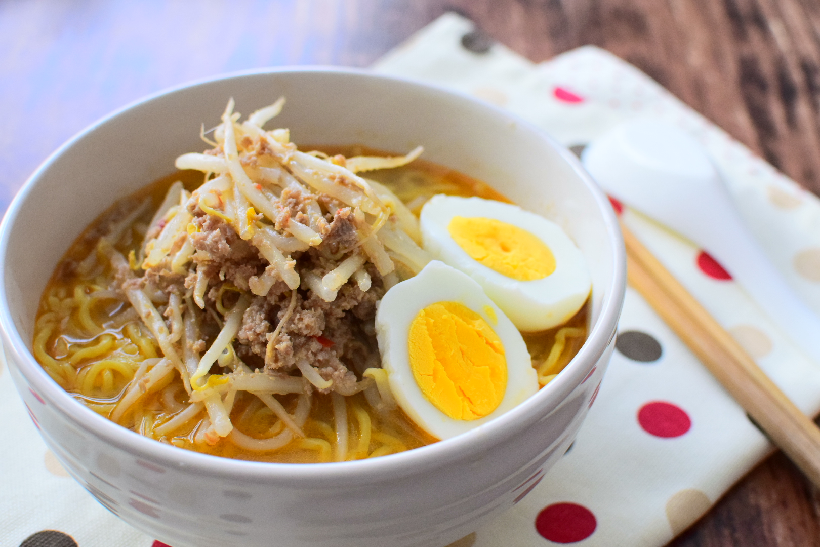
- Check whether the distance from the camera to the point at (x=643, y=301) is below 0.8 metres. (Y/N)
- Y
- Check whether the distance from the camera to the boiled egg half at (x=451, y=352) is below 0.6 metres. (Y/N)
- Y
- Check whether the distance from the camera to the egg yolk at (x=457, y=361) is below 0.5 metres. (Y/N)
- Y
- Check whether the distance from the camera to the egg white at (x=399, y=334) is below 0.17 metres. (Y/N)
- N
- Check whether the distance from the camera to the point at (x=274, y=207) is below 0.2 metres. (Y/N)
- N
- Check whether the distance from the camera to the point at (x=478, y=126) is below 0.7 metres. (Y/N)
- Y
